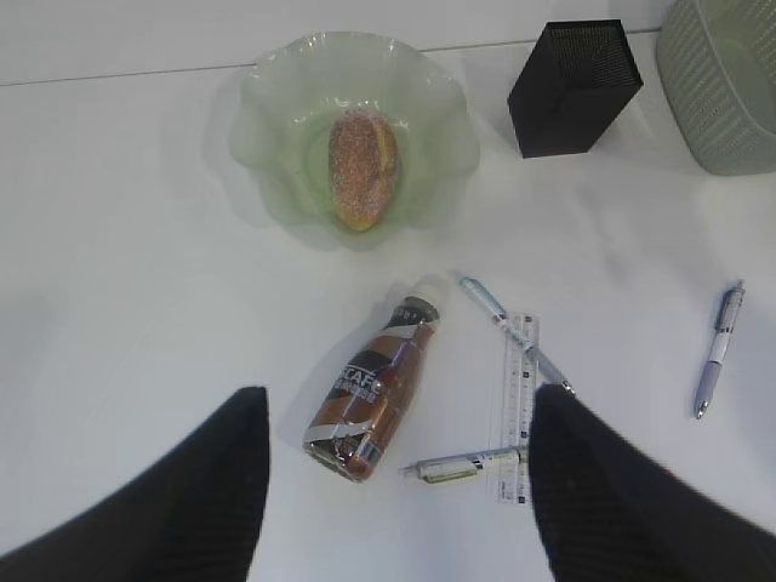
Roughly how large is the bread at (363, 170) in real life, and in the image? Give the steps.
Physical size: about 10.8 cm
Edge pixels: (363, 109), (363, 229)
Size in pixels = 229 - 109 = 120 px
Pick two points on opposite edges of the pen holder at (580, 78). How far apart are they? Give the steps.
Physical size: about 12.7 cm
Edge pixels: (511, 92), (641, 80)
Size in pixels = sqrt((641 - 511)^2 + (92 - 80)^2) = 131 px
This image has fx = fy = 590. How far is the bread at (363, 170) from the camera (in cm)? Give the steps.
Depth = focal length * physical size / size in pixels = 590 * 10.8 / 120 = 53.1 cm
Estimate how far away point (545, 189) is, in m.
0.592
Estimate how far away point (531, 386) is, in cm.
51.6
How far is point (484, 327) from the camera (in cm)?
53.2
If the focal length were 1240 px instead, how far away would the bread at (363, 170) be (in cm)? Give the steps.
Depth = focal length * physical size / size in pixels = 1240 * 10.8 / 120 = 111.6 cm
